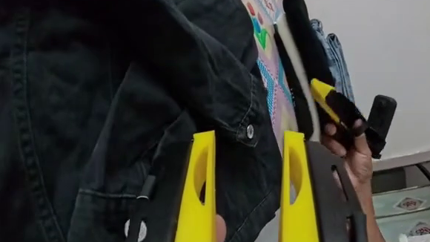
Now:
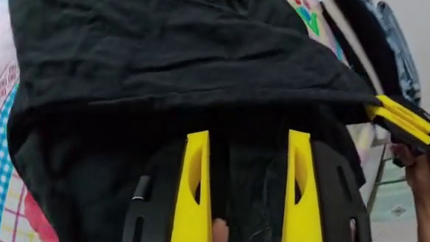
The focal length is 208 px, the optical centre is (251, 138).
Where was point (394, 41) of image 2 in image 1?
[336, 70]
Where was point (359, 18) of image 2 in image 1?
[307, 43]
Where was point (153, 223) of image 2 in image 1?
on the gripper
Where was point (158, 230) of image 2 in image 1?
on the gripper
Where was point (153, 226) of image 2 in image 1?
on the gripper
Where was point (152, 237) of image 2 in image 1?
on the gripper
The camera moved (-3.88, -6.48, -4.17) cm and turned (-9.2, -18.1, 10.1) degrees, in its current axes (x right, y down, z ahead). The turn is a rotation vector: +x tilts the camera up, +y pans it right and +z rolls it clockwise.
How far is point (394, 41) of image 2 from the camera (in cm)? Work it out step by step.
Same point in image 1: (336, 70)
Lens distortion: too large to triangulate
Depth: about 48.0 cm
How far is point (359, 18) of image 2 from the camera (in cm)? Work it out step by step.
Same point in image 1: (307, 43)
Lens distortion: too large to triangulate
Depth: about 49.5 cm
